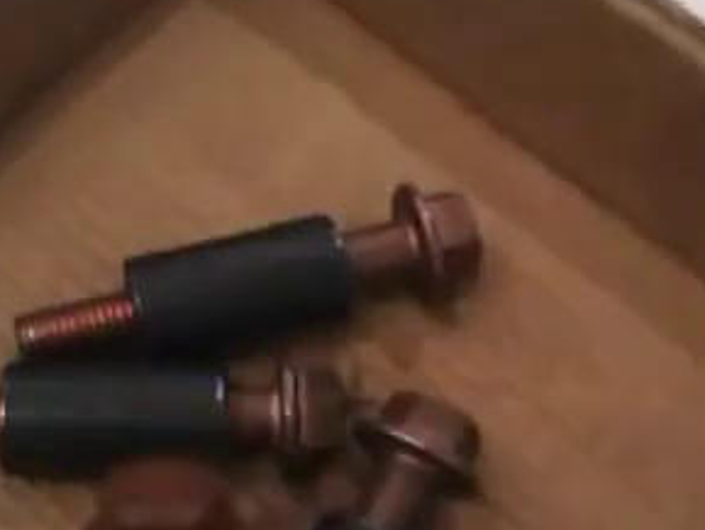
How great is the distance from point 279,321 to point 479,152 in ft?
0.173

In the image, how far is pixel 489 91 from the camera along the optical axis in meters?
0.213

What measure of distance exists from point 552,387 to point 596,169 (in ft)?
0.122

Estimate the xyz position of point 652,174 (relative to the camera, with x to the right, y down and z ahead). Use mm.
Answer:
(48, -14, 203)

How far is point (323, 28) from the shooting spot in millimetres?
226

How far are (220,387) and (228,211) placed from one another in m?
0.040

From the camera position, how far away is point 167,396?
0.600 ft

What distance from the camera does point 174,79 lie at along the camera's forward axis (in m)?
0.222

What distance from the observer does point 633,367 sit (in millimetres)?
211

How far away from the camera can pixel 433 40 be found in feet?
0.698

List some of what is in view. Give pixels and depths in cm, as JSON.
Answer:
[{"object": "bolts", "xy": [423, 245], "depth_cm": 20.0}]

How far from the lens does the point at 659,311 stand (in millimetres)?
215

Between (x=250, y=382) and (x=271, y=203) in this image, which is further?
(x=271, y=203)

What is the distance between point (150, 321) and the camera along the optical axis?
0.187m

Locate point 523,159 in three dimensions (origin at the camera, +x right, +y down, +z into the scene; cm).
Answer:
(3.0, -1.8, 21.9)

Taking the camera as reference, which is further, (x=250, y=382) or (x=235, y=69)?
(x=235, y=69)
